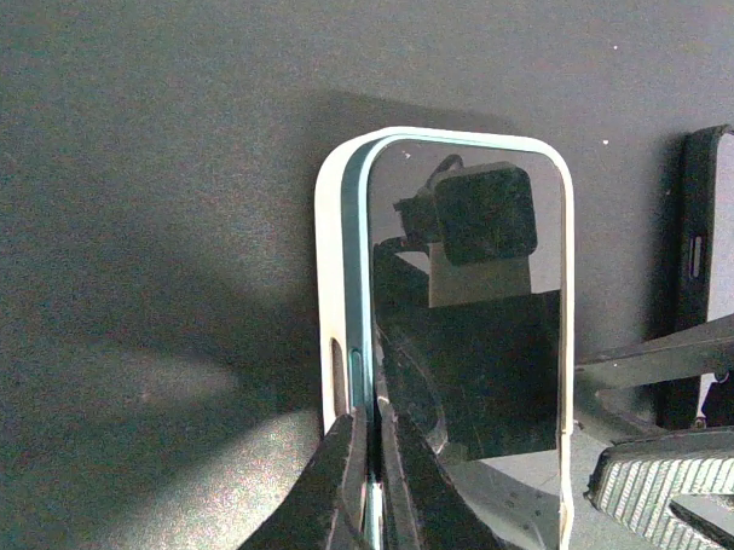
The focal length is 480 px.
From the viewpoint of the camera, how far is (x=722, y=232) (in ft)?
0.608

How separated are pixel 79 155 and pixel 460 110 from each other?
89 mm

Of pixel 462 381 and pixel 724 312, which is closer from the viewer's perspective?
pixel 462 381

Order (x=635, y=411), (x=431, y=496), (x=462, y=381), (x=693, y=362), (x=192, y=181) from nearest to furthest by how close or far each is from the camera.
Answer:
1. (x=431, y=496)
2. (x=192, y=181)
3. (x=462, y=381)
4. (x=693, y=362)
5. (x=635, y=411)

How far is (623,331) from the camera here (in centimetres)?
17.5

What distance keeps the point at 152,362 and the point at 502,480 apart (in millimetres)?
90

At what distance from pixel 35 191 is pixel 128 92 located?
23mm

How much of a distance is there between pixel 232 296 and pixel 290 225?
1.9 cm

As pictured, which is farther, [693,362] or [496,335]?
[693,362]

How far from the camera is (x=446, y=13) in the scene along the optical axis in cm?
12.0

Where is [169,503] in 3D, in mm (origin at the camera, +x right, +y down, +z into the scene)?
(-39, 45, 93)

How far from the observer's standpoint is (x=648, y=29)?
0.169 m

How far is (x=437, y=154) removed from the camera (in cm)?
10.4

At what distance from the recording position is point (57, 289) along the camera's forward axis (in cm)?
8.0

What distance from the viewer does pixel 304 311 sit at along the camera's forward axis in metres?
0.105

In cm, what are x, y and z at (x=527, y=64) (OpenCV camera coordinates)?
(4.7, -6.1, 13.7)

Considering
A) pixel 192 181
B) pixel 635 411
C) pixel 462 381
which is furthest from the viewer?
pixel 635 411

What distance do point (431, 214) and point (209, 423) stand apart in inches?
2.49

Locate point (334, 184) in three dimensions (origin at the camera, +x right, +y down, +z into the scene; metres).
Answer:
(-0.007, -0.019, 0.100)

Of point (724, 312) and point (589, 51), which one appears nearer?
point (589, 51)

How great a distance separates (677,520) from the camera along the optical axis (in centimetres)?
9.8

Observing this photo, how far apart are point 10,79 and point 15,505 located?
7.0 cm

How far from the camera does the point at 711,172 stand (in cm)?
17.9
